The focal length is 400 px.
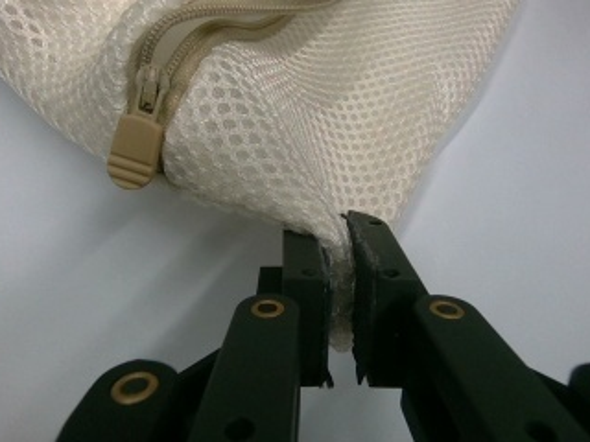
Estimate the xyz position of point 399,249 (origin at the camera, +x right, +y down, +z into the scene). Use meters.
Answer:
(0.022, 0.006, 0.084)

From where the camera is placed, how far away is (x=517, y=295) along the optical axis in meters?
0.14

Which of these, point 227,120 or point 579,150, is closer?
point 227,120

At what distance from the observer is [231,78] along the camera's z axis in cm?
8.9

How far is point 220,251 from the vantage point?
0.426 feet

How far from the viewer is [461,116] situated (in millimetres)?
171

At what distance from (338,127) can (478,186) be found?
6.5cm

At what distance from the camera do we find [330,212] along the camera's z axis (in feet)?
0.31

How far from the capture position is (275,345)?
0.200 feet

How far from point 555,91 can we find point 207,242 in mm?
170

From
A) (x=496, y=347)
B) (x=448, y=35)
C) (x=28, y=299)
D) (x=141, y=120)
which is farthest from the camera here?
(x=448, y=35)

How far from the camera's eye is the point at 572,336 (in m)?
0.14

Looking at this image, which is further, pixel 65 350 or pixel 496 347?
pixel 65 350

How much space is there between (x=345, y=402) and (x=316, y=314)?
5.9cm

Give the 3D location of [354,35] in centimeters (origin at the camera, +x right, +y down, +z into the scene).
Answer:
(2.4, -7.5, 16.2)

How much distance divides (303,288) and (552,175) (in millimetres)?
139

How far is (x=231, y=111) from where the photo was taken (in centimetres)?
8.9
